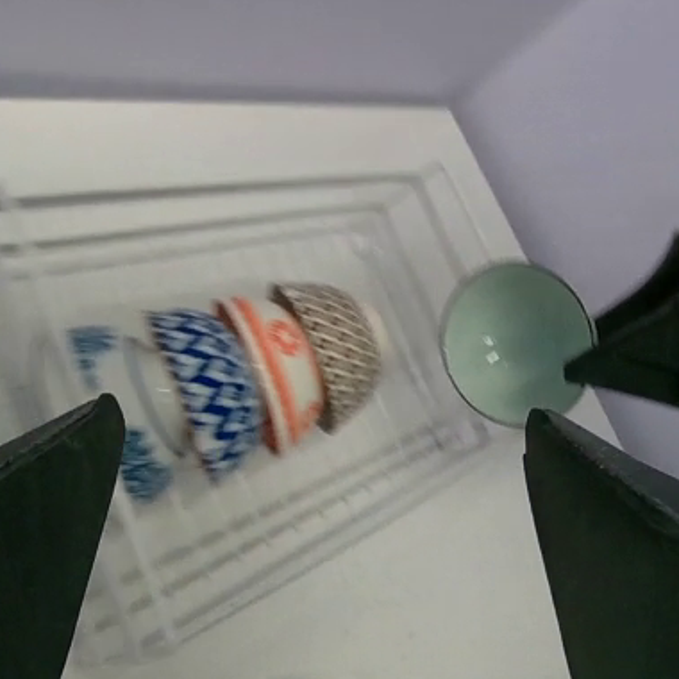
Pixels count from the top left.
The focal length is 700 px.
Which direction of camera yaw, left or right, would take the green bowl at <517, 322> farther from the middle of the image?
left
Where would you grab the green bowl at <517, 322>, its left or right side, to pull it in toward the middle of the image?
left
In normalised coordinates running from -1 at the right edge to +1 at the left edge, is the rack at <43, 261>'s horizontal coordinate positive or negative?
positive
